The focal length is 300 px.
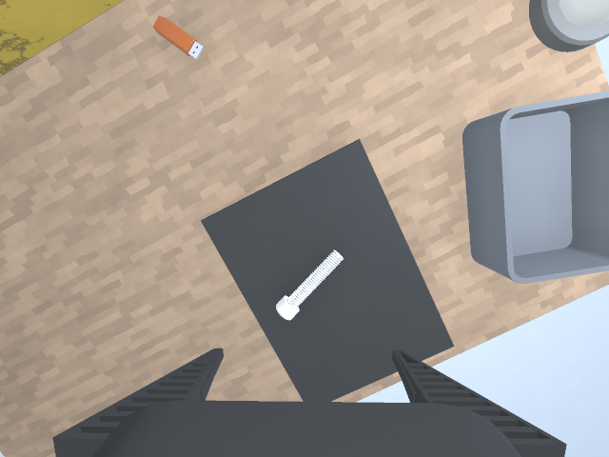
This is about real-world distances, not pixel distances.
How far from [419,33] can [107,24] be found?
32.3 cm

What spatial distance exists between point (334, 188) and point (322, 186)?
0.035 feet

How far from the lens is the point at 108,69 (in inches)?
12.62

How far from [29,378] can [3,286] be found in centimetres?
12.2

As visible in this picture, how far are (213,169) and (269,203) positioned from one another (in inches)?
4.46

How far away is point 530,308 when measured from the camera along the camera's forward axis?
0.366m

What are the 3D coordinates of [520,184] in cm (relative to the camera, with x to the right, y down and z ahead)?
(24.0, -4.9, 33.8)

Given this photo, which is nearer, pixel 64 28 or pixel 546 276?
pixel 546 276

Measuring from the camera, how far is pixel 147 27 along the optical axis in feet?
1.029

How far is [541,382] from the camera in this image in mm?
1341

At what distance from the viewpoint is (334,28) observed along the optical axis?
0.314 meters

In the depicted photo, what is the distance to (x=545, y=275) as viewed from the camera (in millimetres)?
291

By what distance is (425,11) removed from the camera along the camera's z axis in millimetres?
311

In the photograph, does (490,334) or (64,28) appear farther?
(64,28)

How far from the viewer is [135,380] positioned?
0.382 meters

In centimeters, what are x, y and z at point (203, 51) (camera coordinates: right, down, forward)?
(-10.6, -18.5, 31.8)

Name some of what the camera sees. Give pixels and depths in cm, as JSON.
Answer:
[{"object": "box", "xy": [351, 297], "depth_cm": 27.6}, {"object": "bolt", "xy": [308, 285], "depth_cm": 26.0}, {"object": "plug", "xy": [178, 37], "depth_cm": 30.6}, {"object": "bin", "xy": [540, 188], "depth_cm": 33.9}]

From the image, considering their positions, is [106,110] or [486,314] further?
[486,314]
